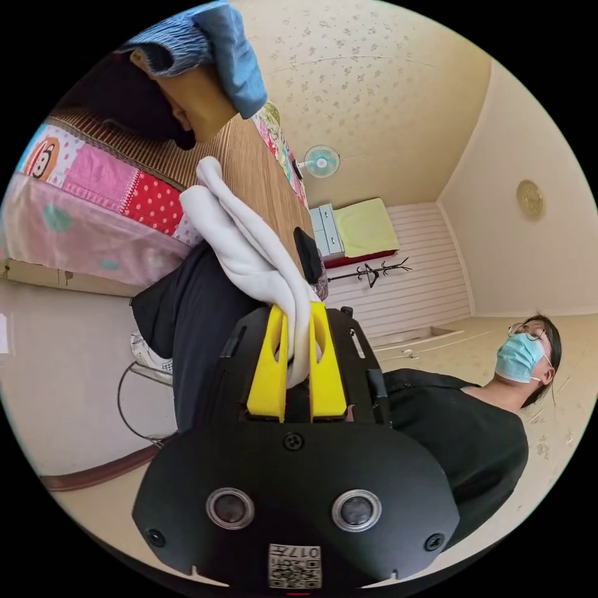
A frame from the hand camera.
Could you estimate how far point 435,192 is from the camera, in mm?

2602mm

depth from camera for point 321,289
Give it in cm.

159.3cm

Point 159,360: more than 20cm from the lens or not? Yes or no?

yes

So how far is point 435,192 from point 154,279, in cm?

456.8cm

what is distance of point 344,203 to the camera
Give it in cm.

307.6cm

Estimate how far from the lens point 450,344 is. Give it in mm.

1536mm

